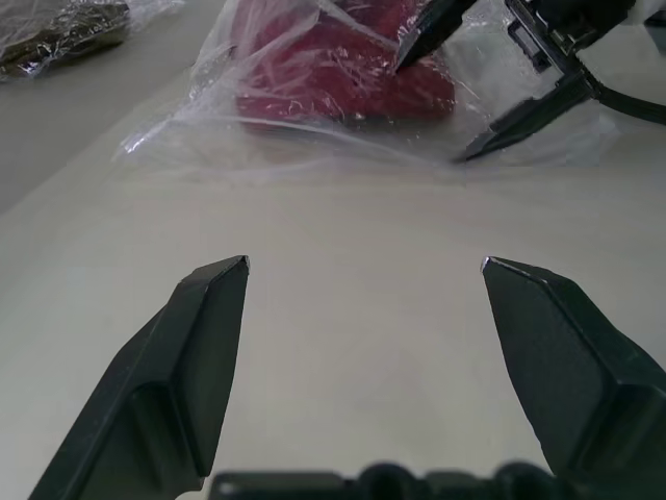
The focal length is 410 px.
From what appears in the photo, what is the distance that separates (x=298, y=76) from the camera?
0.834 ft

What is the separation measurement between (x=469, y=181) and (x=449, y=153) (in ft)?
0.09

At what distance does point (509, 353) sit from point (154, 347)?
0.07 meters

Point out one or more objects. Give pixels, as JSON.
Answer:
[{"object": "bag", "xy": [209, 124]}]

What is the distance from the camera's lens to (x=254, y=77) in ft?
0.85

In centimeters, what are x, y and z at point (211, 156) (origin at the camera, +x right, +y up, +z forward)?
(-7.7, 6.0, 25.9)

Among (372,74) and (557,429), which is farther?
(372,74)

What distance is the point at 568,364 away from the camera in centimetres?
6.8

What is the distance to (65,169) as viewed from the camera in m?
0.27

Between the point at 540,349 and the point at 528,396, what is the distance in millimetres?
11

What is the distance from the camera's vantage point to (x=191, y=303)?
72mm

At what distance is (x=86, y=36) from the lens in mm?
355

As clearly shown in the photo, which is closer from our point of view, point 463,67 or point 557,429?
point 557,429

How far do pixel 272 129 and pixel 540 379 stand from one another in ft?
0.72

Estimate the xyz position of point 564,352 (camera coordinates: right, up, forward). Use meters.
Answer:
(0.039, -0.017, 0.069)

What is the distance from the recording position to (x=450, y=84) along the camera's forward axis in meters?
0.26

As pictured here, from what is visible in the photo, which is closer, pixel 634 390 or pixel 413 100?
pixel 634 390

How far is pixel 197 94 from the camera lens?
284mm
